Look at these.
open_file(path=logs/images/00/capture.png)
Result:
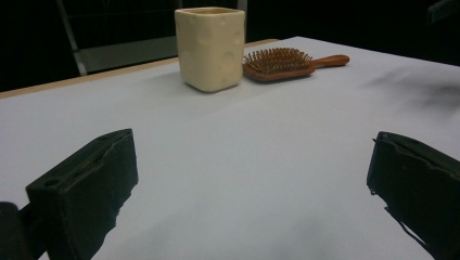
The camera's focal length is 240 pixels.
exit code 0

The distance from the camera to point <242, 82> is 39.6 cm.
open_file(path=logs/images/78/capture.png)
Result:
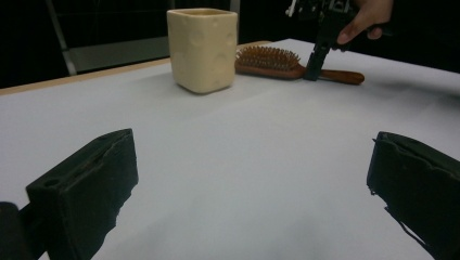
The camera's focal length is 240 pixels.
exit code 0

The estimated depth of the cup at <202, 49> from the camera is 31.7 cm.
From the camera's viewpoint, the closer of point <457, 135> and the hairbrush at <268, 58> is point <457, 135>.
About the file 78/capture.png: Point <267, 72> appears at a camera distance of 42.2 cm.
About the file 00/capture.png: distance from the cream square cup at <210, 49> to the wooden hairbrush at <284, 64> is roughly 15.0 cm
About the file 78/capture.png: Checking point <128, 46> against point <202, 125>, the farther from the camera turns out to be point <128, 46>.
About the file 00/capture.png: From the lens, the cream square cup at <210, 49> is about 32.0 cm away.
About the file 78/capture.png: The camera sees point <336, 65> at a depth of 51.4 cm.
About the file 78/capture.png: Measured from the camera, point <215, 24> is 31.2 cm away.
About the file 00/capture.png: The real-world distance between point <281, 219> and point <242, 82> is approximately 26.8 cm.
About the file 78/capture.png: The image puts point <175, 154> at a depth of 23.3 cm.
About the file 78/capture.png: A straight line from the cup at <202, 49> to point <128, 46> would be 158.8 cm long.
